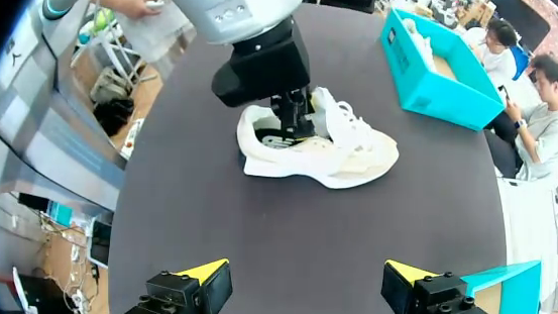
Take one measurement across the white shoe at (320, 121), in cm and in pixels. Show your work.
Real size ~ 14.1 cm
Endpoints: (312, 177), (326, 90)
Apparent size = sqrt((326 - 312)**2 + (177 - 90)**2) = 88 px
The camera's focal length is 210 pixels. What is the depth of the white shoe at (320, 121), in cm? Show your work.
Depth = focal length * real size / apparent size = 210 * 14.1 / 88 = 33.6 cm
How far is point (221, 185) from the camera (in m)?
0.366
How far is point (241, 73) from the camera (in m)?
0.177
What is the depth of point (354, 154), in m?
0.328
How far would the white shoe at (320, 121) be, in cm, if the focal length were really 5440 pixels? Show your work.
Depth = focal length * real size / apparent size = 5440 * 14.1 / 88 = 871.6 cm
